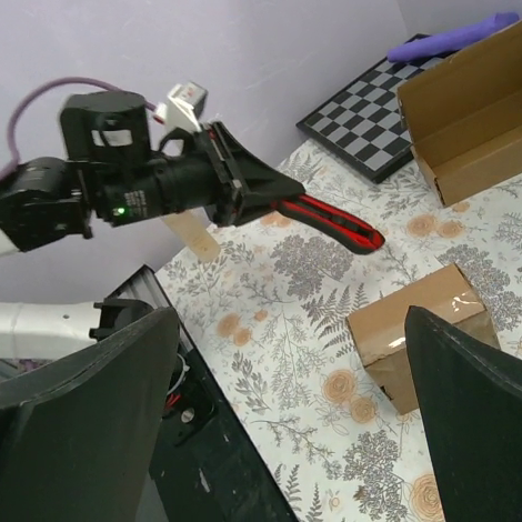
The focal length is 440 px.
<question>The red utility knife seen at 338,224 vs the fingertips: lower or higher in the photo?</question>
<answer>higher</answer>
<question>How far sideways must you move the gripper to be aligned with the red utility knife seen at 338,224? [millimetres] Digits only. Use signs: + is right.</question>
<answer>47</answer>
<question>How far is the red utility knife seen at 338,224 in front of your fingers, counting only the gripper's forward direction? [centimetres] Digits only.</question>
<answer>25.8</answer>
